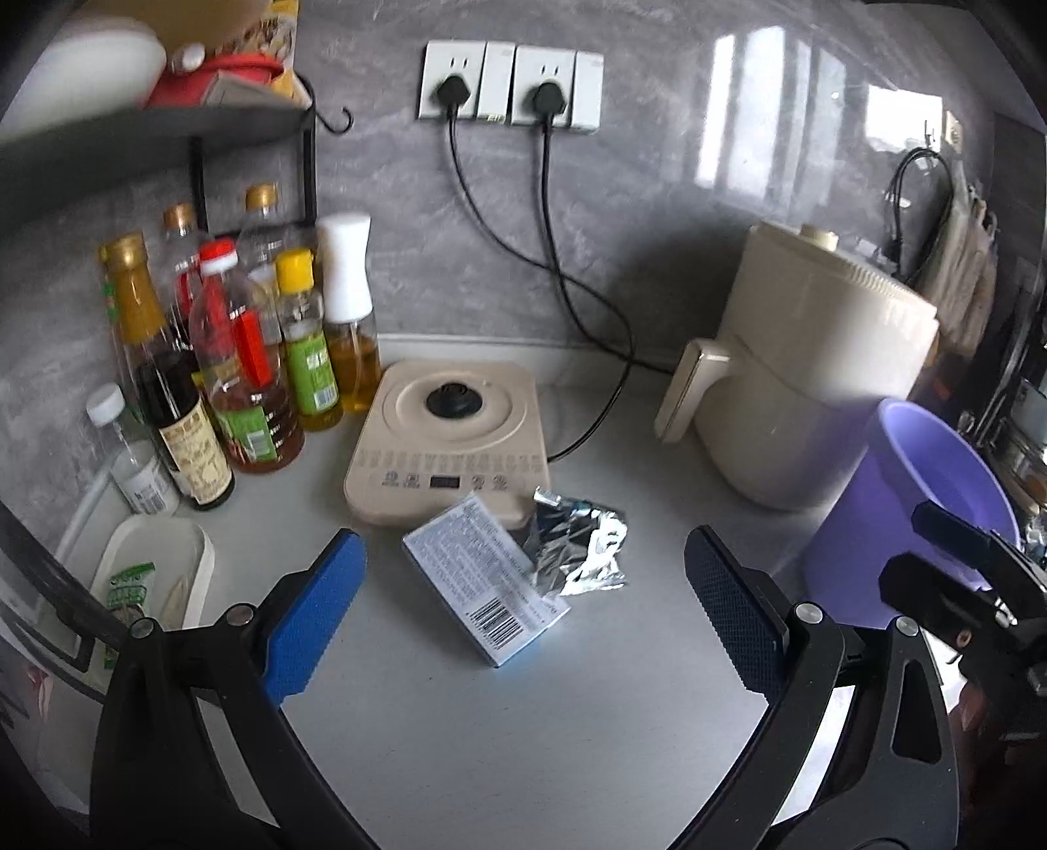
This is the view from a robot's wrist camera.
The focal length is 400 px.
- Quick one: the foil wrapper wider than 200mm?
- No
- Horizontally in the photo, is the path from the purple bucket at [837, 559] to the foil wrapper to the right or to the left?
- Left
